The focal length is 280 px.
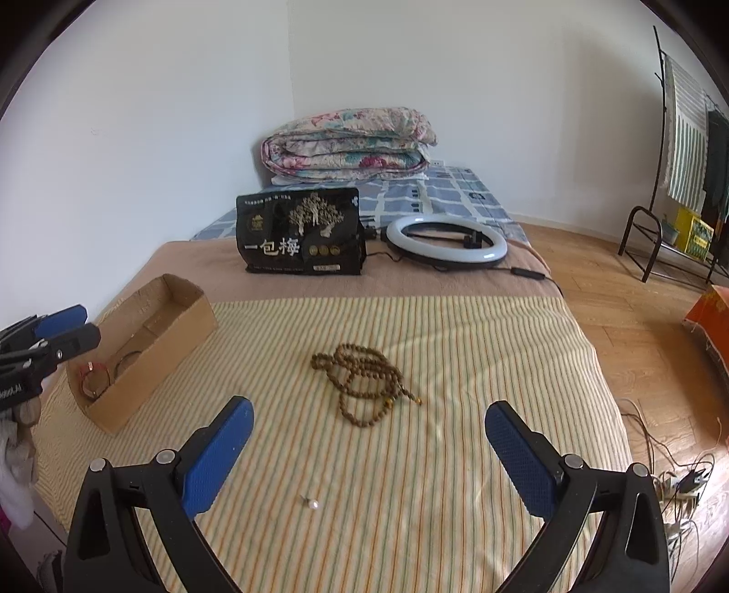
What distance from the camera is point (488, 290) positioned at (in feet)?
1.404

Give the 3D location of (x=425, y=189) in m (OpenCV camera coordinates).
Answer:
(0.212, -0.465, 0.935)

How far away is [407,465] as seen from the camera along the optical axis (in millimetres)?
231

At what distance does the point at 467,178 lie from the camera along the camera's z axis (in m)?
1.144

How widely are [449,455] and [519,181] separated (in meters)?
1.691

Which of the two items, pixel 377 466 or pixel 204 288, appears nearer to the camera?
pixel 377 466

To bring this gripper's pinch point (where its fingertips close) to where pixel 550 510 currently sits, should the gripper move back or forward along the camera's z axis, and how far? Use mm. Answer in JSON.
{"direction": "back", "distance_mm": 77}

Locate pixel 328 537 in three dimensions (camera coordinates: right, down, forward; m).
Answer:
(-0.032, 0.184, 0.180)

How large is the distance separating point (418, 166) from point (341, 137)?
0.340 m

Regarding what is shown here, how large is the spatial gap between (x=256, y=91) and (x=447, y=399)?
4.647 feet

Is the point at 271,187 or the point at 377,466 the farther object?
the point at 271,187

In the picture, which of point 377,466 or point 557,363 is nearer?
point 377,466

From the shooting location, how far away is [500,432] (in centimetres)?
9.2

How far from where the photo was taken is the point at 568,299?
92.8cm

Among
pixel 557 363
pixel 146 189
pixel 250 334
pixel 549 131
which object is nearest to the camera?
pixel 557 363

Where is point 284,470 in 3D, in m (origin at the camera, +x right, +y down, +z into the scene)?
(-0.078, 0.145, 0.229)

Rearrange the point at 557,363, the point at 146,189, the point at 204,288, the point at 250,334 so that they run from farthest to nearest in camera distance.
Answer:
1. the point at 146,189
2. the point at 204,288
3. the point at 250,334
4. the point at 557,363

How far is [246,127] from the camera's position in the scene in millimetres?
931

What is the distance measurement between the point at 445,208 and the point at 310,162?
25.32 inches

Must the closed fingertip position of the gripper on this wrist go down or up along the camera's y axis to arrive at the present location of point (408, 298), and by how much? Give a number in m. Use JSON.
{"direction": "up", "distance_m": 0.065}

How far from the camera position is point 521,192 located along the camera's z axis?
55.33 inches

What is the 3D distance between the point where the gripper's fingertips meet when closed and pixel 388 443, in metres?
0.148

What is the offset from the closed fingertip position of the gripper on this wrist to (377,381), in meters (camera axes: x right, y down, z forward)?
(0.010, 0.034, 0.175)

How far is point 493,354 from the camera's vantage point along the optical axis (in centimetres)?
31.9

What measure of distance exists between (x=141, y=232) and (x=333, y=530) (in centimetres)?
81.7

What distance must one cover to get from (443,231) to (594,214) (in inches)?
63.56

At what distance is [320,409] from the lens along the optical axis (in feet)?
0.918
